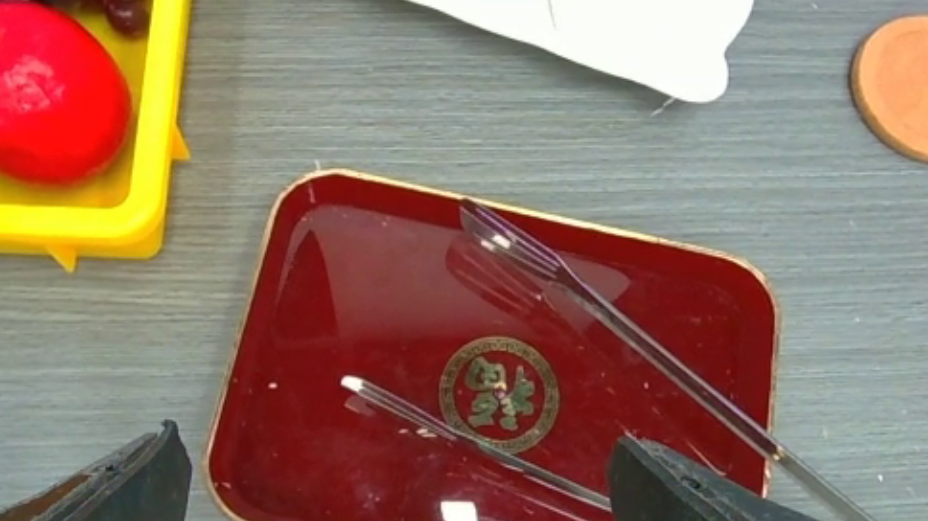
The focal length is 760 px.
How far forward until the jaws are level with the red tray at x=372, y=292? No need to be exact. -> 172 millimetres
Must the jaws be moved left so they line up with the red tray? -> yes
